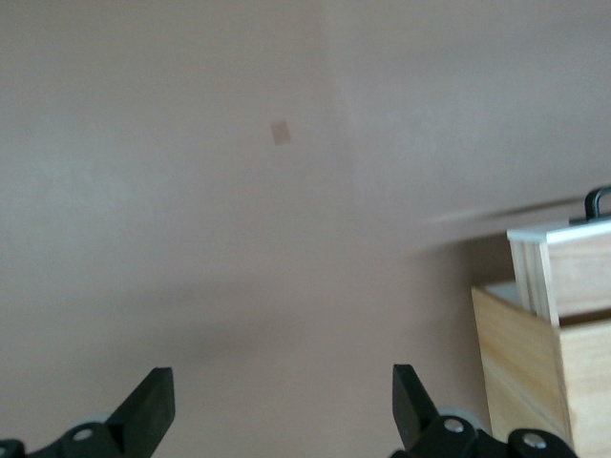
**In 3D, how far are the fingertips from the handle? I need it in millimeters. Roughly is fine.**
My estimate: 409 mm.

